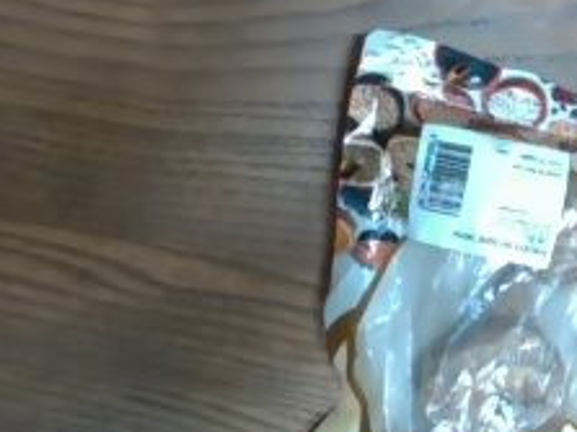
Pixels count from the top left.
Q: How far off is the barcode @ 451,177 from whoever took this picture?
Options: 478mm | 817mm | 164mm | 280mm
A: 280mm
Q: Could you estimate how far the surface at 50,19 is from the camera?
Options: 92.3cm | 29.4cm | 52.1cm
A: 29.4cm
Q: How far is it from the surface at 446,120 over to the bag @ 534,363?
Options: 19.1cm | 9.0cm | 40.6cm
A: 9.0cm
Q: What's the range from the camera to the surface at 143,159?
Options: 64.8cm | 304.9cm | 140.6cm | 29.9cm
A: 29.9cm
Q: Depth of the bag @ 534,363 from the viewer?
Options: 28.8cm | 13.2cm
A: 28.8cm
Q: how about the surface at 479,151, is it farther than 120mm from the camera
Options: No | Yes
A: Yes
